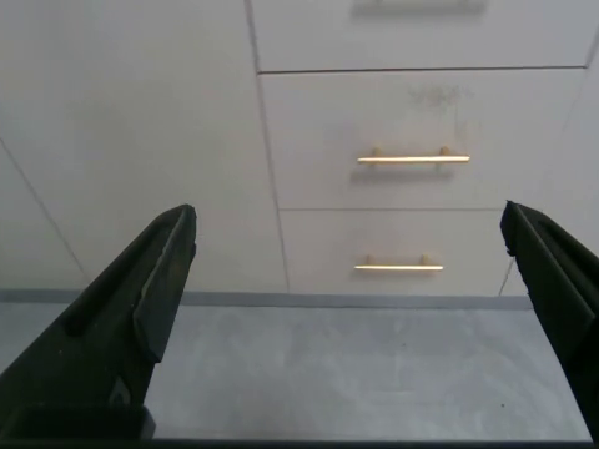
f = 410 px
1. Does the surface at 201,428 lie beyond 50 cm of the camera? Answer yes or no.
Yes.
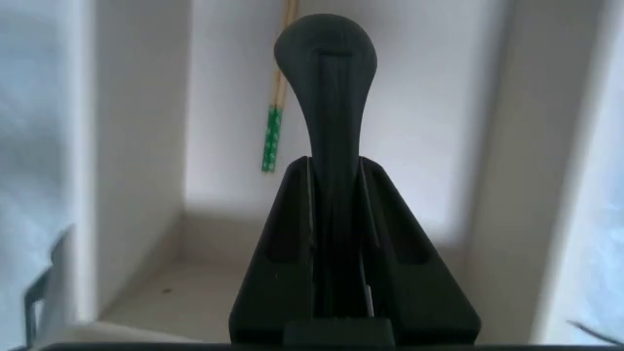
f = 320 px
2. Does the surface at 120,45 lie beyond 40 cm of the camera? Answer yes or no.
No.
